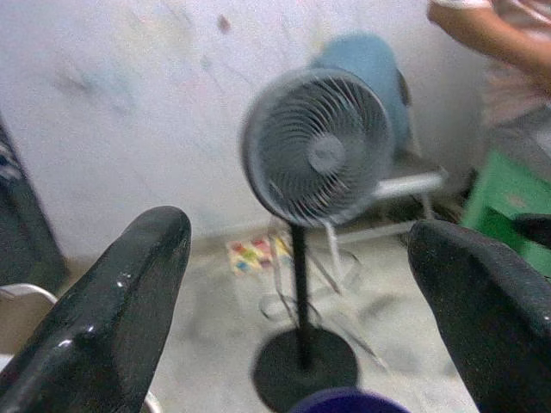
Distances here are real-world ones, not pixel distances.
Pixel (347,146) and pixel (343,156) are 0.018 m apart.
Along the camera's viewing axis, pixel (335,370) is 0.915 m out.
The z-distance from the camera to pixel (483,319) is 0.070 m.
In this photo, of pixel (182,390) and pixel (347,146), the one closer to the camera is pixel (347,146).
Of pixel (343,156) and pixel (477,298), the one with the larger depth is pixel (343,156).
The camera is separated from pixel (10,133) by 1.070 m.
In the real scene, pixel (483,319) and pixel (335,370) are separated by 0.946 m, point to point.
